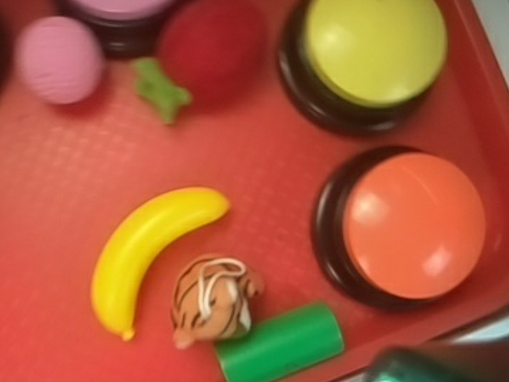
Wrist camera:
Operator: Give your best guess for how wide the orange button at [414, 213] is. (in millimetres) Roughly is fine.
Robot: 70 mm
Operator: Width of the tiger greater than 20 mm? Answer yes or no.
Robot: Yes
